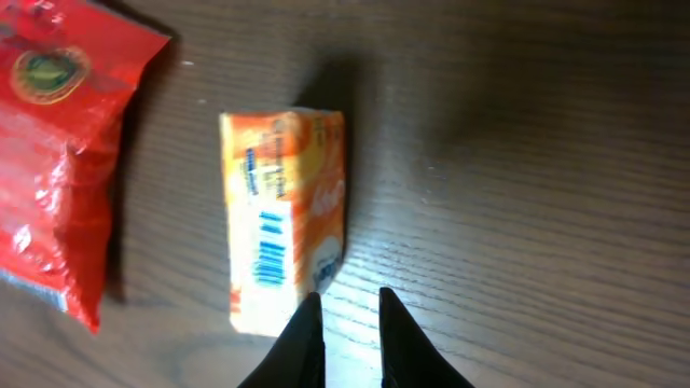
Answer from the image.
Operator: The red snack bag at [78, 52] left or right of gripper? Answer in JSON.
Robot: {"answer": "left"}
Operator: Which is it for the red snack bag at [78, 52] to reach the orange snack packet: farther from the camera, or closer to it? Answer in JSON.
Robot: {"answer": "closer"}
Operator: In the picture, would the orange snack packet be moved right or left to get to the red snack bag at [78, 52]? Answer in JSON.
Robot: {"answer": "left"}
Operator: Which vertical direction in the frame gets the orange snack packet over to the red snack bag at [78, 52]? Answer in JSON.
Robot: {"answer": "up"}
